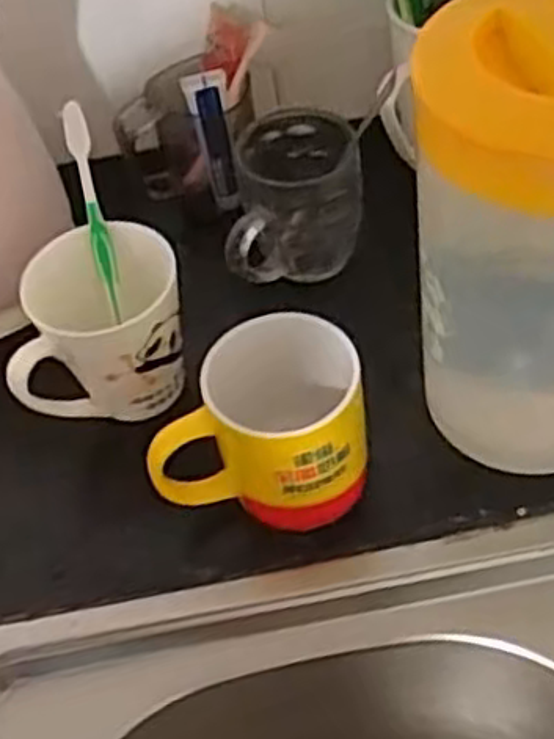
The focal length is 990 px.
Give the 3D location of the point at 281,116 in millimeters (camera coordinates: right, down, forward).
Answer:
(3, -164, 639)

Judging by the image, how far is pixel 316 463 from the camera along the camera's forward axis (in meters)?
0.494

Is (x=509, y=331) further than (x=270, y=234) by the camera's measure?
No

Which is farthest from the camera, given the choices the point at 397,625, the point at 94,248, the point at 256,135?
the point at 256,135

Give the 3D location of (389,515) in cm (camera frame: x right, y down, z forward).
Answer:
(6.2, 8.0, 53.9)

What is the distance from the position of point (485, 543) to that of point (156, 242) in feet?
0.796

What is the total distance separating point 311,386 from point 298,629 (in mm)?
131

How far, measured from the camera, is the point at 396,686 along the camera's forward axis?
610 mm

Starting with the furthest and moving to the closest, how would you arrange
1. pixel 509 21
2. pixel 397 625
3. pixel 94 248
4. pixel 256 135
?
pixel 256 135 → pixel 94 248 → pixel 397 625 → pixel 509 21

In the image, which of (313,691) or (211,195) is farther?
(211,195)

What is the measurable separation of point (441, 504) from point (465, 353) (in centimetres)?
9.1

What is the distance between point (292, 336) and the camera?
20.80 inches

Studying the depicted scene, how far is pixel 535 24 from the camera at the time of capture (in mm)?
398

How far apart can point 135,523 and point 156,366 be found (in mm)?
94

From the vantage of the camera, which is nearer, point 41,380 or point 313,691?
point 41,380

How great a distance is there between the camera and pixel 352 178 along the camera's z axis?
59.7 centimetres

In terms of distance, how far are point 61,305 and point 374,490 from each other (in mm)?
212

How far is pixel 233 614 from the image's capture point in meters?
0.517

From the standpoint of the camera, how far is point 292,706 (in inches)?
24.15

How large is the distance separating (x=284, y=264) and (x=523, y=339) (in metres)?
0.171

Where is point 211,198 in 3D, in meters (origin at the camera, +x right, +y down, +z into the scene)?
(-0.046, -0.120, 0.698)

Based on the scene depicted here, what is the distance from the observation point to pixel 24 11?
65.4cm

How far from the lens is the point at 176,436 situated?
0.502 meters
